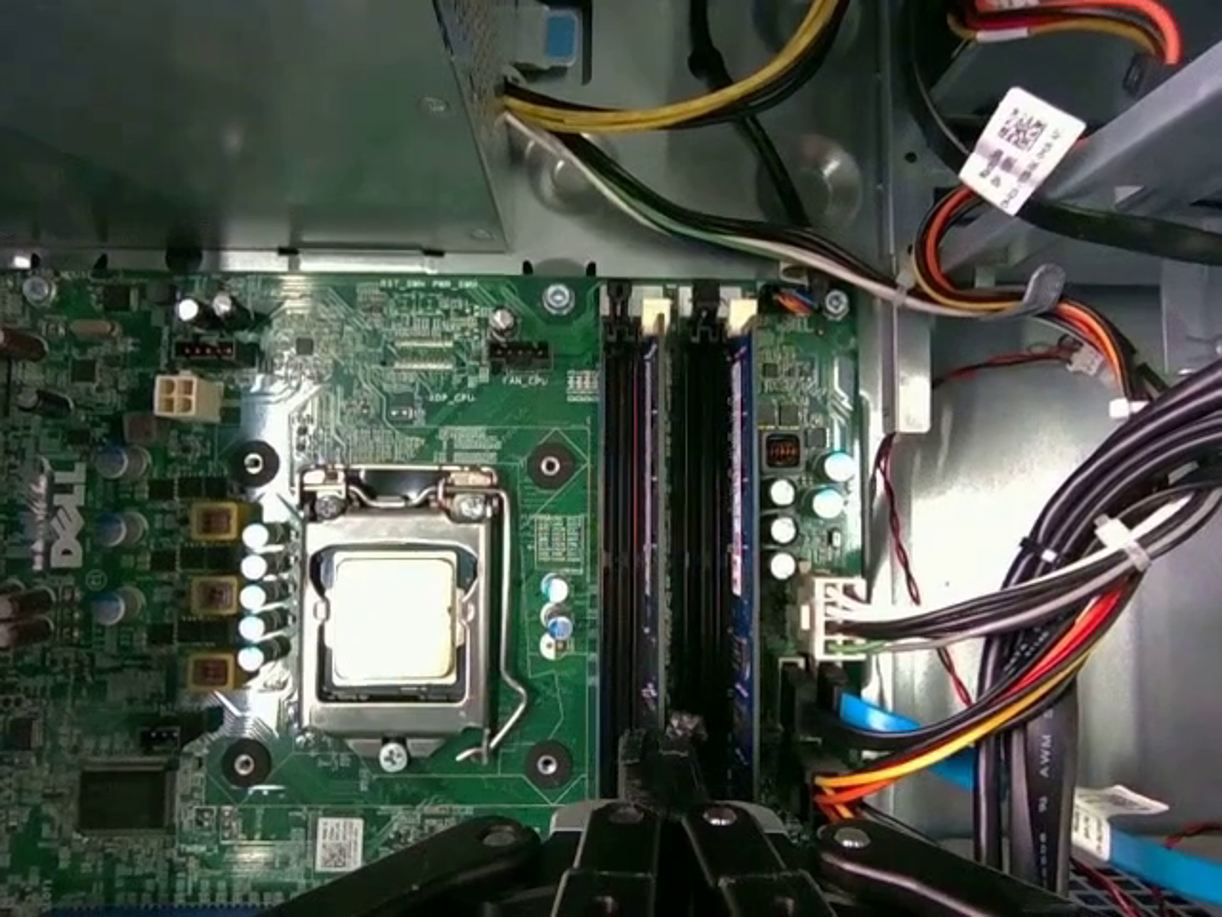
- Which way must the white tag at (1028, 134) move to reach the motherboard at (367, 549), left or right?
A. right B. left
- B. left
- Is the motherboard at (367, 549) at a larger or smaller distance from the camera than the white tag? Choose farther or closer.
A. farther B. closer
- A. farther
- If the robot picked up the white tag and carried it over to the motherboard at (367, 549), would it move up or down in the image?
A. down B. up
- A. down
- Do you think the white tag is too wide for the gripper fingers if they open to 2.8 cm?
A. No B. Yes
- A. No
